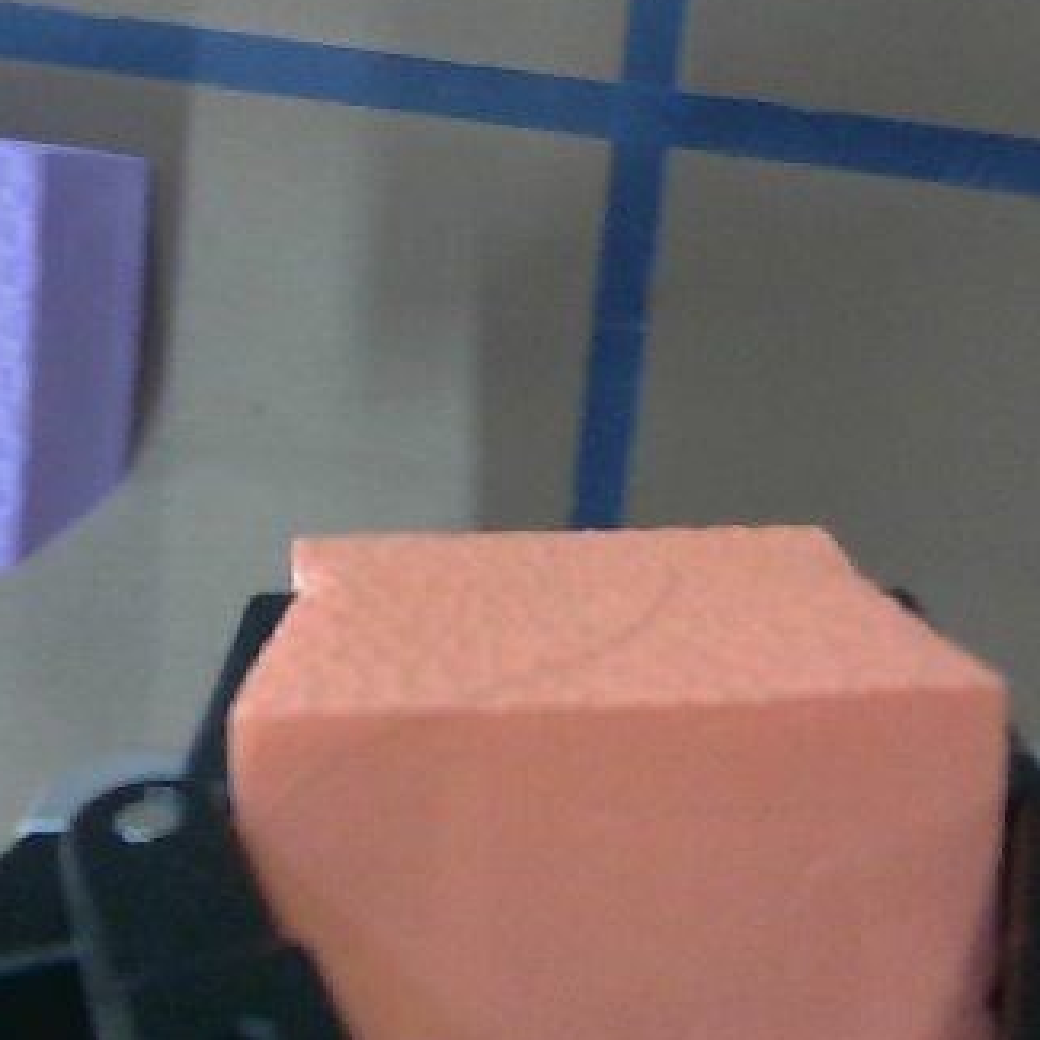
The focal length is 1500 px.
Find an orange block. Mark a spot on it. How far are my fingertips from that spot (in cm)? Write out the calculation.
Where the fingertips would meet: pixel (585, 669), depth ≈ 15.9 cm
Orange block: pixel (632, 804), depth ≈ 12.6 cm
Forward = object depth - fingertip depth = 12.6 - 15.9 = -3.3 cm
Right of the fingertips ≈ 0.2 cm
Down from the fingertips ≈ 0.3 cm
Straight-line distance = √(forward² + right² + down²) = √((-3.3)² + 0.2² + 0.3²) = 3.3 cm
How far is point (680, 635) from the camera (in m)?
0.14
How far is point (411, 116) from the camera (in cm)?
26.6
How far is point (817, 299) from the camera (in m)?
0.27
